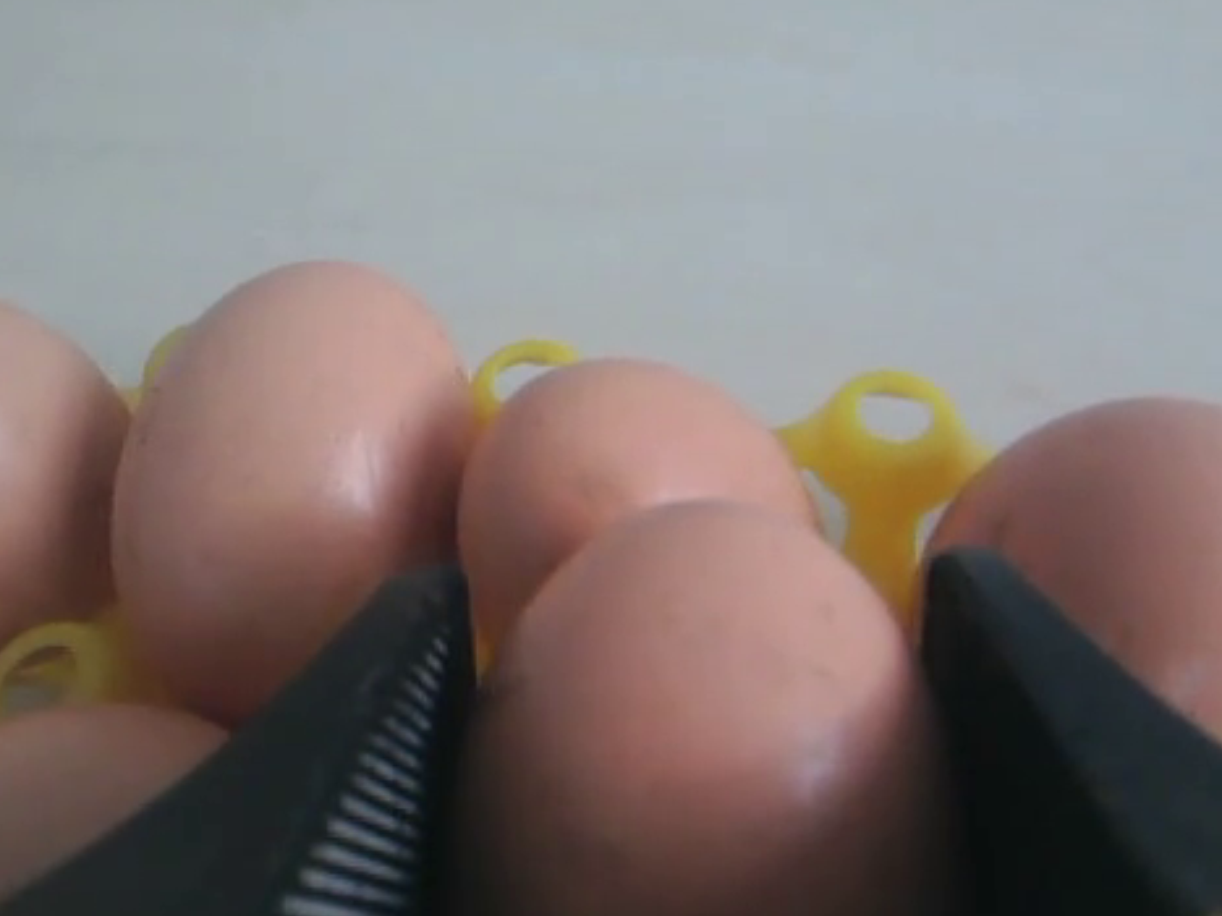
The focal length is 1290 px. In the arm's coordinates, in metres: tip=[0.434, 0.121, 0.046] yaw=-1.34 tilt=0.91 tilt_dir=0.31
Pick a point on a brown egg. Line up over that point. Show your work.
Brown egg: pixel (702, 783)
Spot straight below the gripper: (696, 657)
Gap right in the picture ≈ 0.002 m
Gap up in the picture ≈ -0.016 m
Picture right, in the arm's axes = (cos(yaw), sin(yaw)) = (cos(-1.34), sin(-1.34)) = (0.229, -0.973)
Picture up, in the arm's axes = (-sin(yaw), cos(yaw)) = (0.973, 0.229)
Move = gap right × picture right + gap up × picture up = 0.002 × (0.229, -0.973) + (-0.016) × (0.973, 0.229) = (-0.015, -0.006) m
New position = tip + move = (0.434, 0.121) + (-0.015, -0.006) = (0.419, 0.115) m
Length of the move = √((-0.015)² + (-0.006)²) = 0.016 m
Lined up before the move (within 0.02 m)? 0.016 < 0.02, so yes
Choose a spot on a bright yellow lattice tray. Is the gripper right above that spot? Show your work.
Bright yellow lattice tray: pixel (888, 482)
Spot straight below the gripper: (696, 657)
Gap right in the picture ≈ 0.023 m
Gap up in the picture ≈ 0.031 m
Picture right, in the arm's axes = (cos(yaw), sin(yaw)) = (cos(-1.34), sin(-1.34)) = (0.229, -0.973)
Picture up, in the arm's axes = (-sin(yaw), cos(yaw)) = (0.973, 0.229)
Move = gap right × picture right + gap up × picture up = 0.023 × (0.229, -0.973) + 0.031 × (0.973, 0.229) = (0.035, -0.015) m
New position = tip + move = (0.434, 0.121) + (0.035, -0.015) = (0.469, 0.106) m
Length of the move = √(0.035² + (-0.015)²) = 0.038 m
Lined up (within 0.02 m)? 0.038 ≥ 0.02, so no
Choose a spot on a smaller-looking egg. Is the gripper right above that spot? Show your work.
Smaller-looking egg: pixel (605, 438)
Spot straight below the gripper: (696, 657)
Gap right in the picture ≈ -0.010 m
Gap up in the picture ≈ 0.025 m
Picture right, in the arm's axes = (cos(yaw), sin(yaw)) = (cos(-1.34), sin(-1.34)) = (0.229, -0.973)
Picture up, in the arm's axes = (-sin(yaw), cos(yaw)) = (0.973, 0.229)
Move = gap right × picture right + gap up × picture up = -0.010 × (0.229, -0.973) + 0.025 × (0.973, 0.229) = (0.022, 0.015) m
New position = tip + move = (0.434, 0.121) + (0.022, 0.015) = (0.456, 0.136) m
Length of the move = √(0.022² + 0.015²) = 0.027 m
Lined up (within 0.02 m)? 0.027 ≥ 0.02, so no
